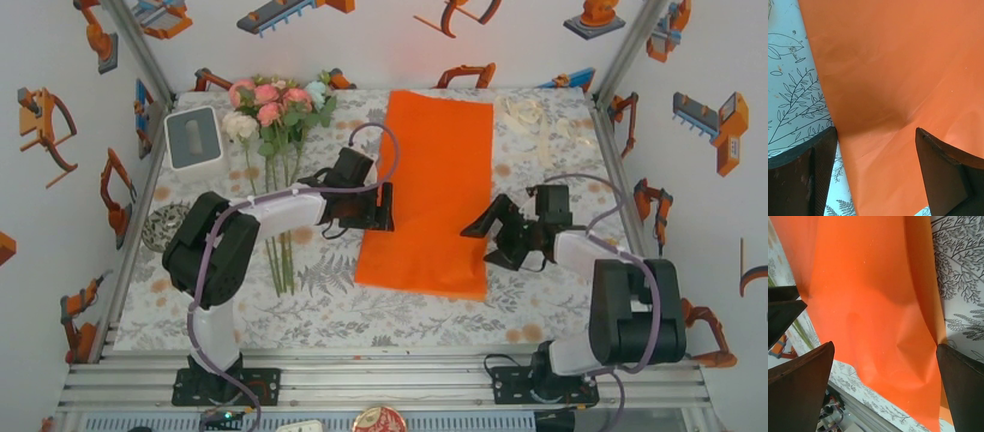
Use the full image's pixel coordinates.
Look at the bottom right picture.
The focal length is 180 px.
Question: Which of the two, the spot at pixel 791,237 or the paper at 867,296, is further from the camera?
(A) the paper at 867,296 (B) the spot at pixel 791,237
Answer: (B) the spot at pixel 791,237

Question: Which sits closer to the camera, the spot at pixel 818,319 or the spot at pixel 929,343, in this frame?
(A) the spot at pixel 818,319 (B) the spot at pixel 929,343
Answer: (B) the spot at pixel 929,343

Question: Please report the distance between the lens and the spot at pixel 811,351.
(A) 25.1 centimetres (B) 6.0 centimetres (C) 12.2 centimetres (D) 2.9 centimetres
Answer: (C) 12.2 centimetres

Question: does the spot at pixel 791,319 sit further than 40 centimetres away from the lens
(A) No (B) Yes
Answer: (A) No

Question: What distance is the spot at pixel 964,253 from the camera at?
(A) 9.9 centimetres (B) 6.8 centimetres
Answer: (A) 9.9 centimetres

